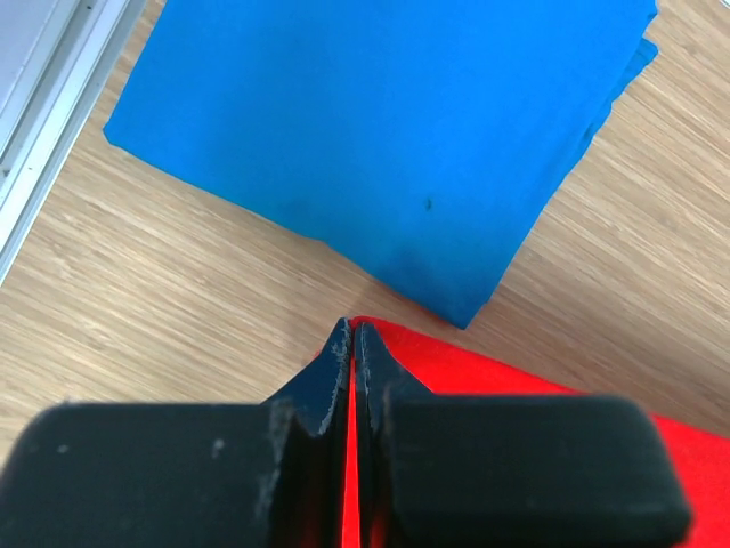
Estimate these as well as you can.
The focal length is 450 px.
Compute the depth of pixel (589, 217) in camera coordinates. 10.7 inches
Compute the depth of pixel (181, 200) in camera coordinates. 9.7 inches
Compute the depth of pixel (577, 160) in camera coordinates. 10.1 inches
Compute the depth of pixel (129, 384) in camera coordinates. 10.1 inches
